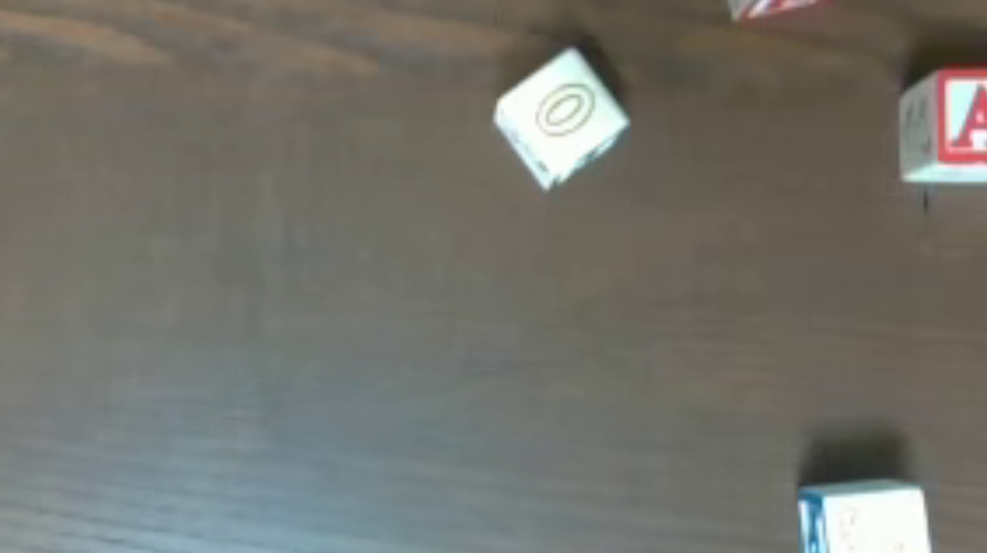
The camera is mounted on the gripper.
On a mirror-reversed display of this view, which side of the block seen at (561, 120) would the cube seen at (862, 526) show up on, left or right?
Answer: left
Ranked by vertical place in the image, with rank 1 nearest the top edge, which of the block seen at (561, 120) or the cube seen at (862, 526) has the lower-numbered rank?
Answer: the block
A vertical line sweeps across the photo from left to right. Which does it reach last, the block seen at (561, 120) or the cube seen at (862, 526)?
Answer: the cube
